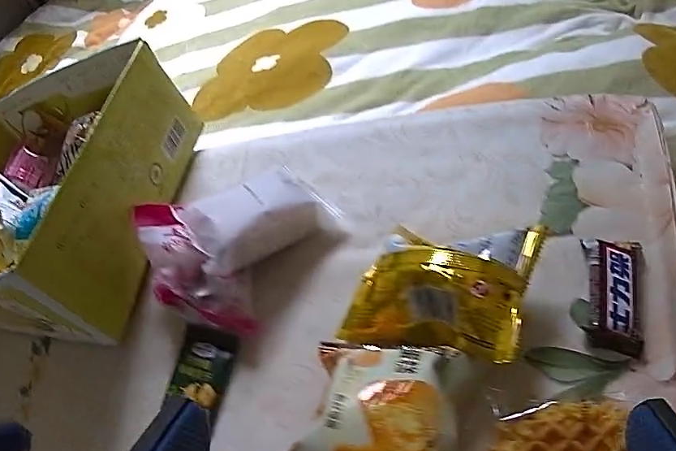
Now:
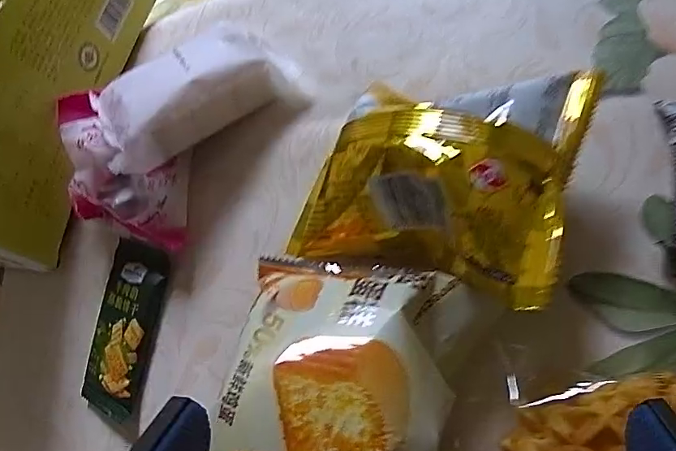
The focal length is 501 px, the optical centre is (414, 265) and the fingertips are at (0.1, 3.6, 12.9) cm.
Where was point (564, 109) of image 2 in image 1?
[522, 250]
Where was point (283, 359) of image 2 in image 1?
[363, 393]
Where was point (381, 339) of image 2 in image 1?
[422, 380]
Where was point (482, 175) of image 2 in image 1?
[476, 289]
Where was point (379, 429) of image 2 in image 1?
[425, 426]
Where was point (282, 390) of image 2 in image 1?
[366, 408]
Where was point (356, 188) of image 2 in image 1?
[395, 295]
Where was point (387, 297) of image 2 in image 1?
[423, 358]
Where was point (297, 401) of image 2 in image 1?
[376, 414]
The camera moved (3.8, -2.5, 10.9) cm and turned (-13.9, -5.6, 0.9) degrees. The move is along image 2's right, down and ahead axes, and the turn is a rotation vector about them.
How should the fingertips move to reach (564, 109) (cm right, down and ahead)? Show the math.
Match in image 1: (522, 250)
Lens distortion: too large to triangulate
Depth by eye: about 15.4 cm
Right of the camera: about 4.9 cm
Down from the camera: about -5.1 cm
From the fingertips = (right, down, depth) - fingertips = (4.9, -5.1, 15.4) - (0.1, 3.6, 12.9) = (4.8, -8.7, 2.5) cm
Between the fingers? no
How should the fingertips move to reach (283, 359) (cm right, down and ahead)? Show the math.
Match in image 1: (363, 393)
Lens distortion: small
Corrected for the turn = (363, 393) rotated by (13.9, 5.6, -0.9) degrees = (414, 269)
Disparity in x = 414 - 283 = 131 px
Pixels from centre = 414 - 414 = 0 px
Depth = (focal length * move right - pixels from centre * move ahead) / disparity = (501 * 3.8 - 0 * 10.9) / 131 = (1903.8 - 0) / 131 = 1903.8 / 131 = 14.5 cm
Right of the camera = (x - centre x) * depth / focal length = (283 - 414) * 14.5 / 501 = -3.8 cm
Down from the camera = (y - centre y) * depth / focal length = (359 - 265) * 14.5 / 501 = 2.7 cm
From the fingertips = (right, down, depth) - fingertips = (-3.8, 2.7, 14.5) - (0.1, 3.6, 12.9) = (-3.9, -0.9, 1.6) cm
Between the fingers? no
